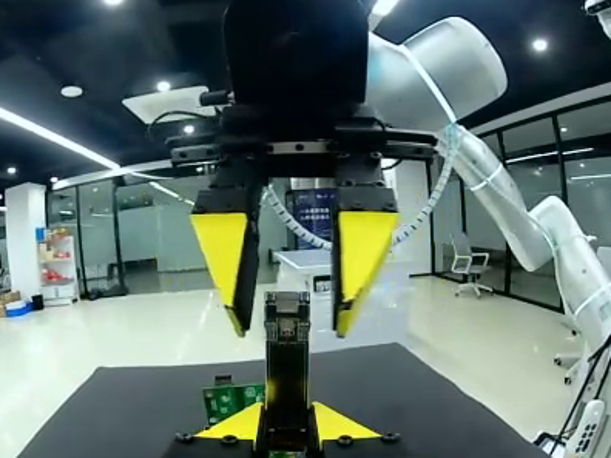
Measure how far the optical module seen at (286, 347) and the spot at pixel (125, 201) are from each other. 6.03 meters
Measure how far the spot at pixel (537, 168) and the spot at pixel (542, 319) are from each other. 1.88 meters
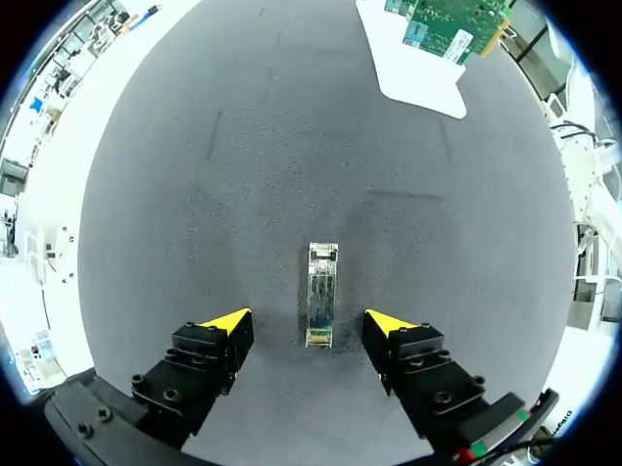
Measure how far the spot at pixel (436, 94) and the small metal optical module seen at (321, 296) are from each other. 0.18 meters
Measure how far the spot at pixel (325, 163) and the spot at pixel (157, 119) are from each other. 0.15 meters
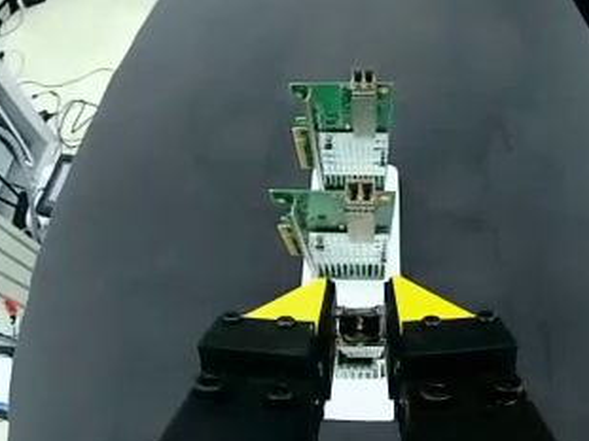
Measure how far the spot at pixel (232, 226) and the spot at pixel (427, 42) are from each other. 0.31 meters
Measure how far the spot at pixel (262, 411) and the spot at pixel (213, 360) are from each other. 0.02 meters
